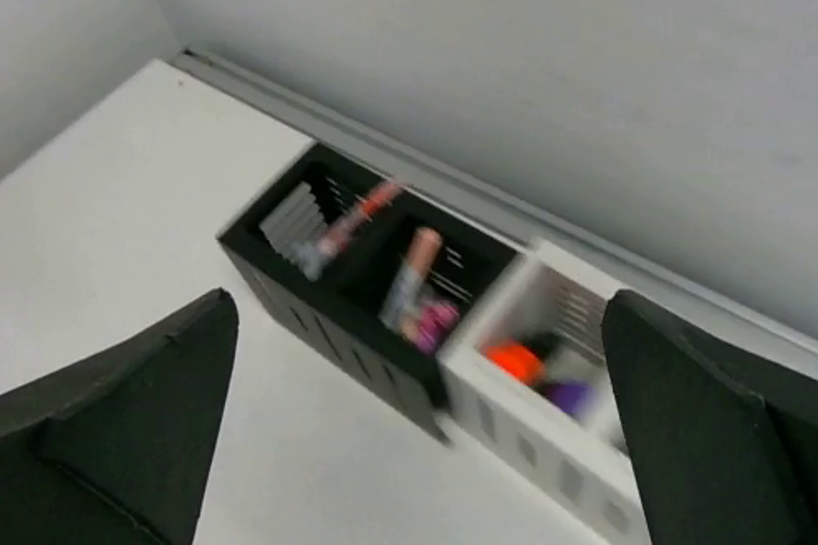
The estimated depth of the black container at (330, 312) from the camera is 41.5 cm.
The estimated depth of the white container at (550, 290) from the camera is 43.2 cm.
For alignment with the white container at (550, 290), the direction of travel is right.
